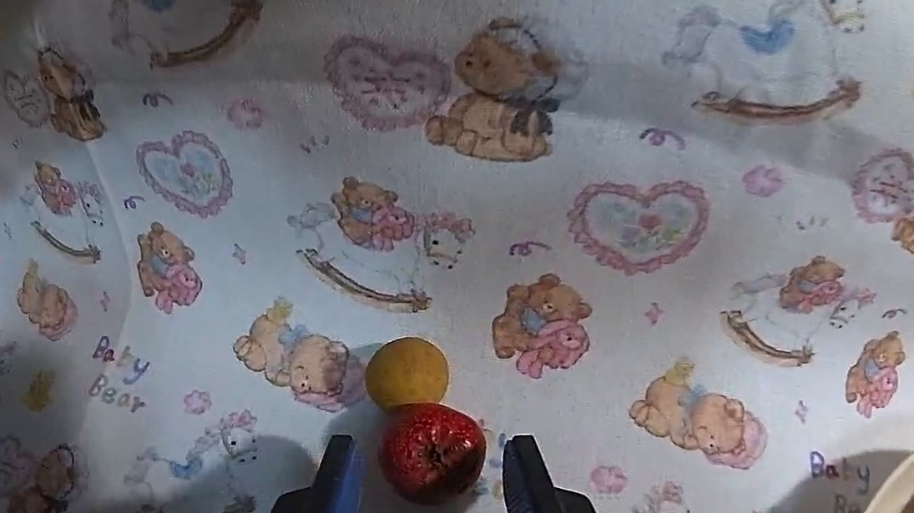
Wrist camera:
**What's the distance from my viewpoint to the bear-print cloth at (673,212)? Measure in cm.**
11.6 cm.

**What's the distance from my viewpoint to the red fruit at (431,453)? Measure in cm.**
12.4 cm.

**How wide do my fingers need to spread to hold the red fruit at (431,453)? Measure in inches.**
1.0 in.

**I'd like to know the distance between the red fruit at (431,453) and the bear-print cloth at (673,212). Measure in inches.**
3.4 in.

